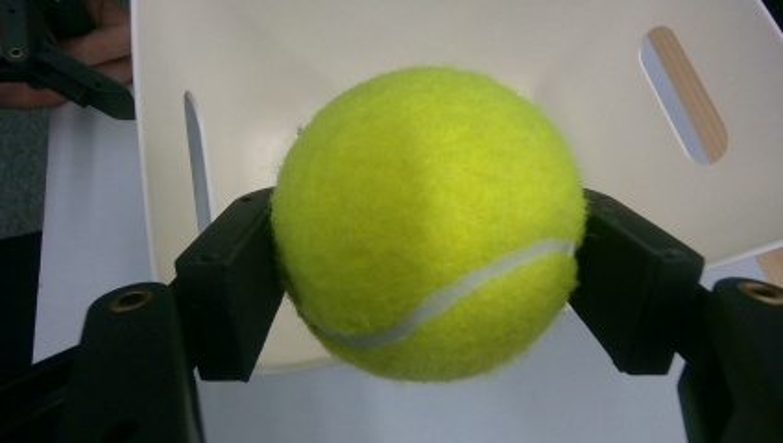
The distance between the lens and the yellow-green tennis ball is 3 inches.
